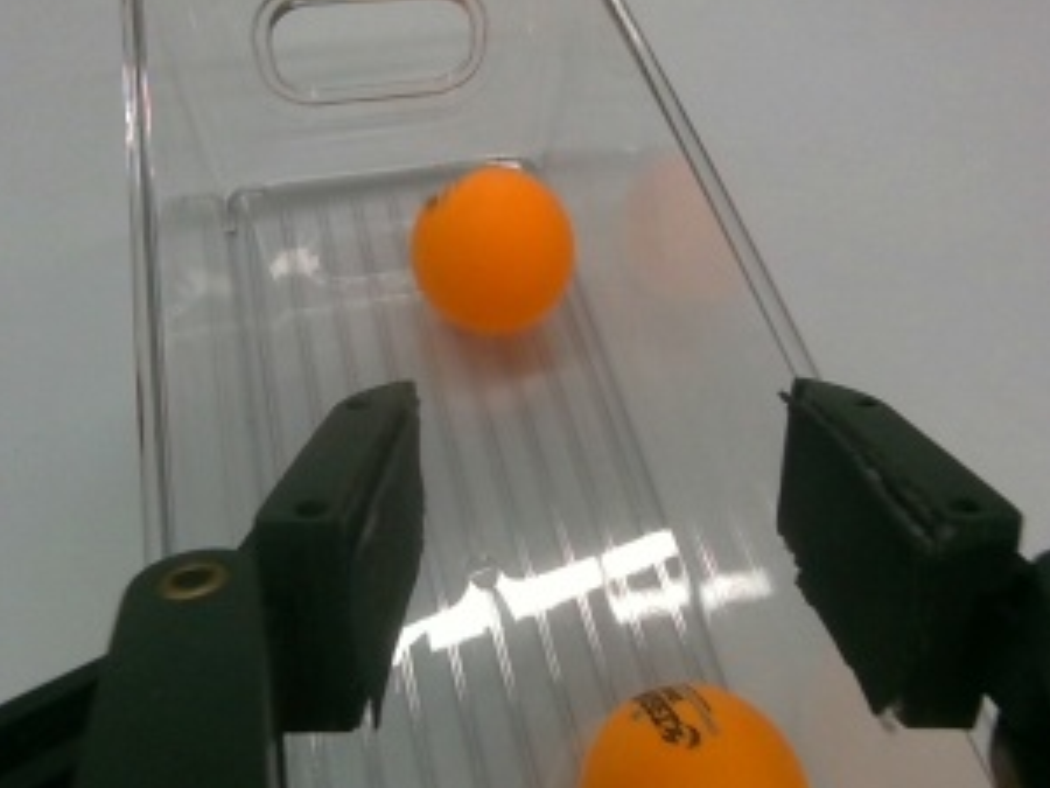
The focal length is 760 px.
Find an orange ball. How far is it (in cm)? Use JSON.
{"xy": [495, 239], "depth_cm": 17.0}
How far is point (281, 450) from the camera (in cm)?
18.3
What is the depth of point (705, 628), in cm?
17.4
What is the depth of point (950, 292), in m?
0.229
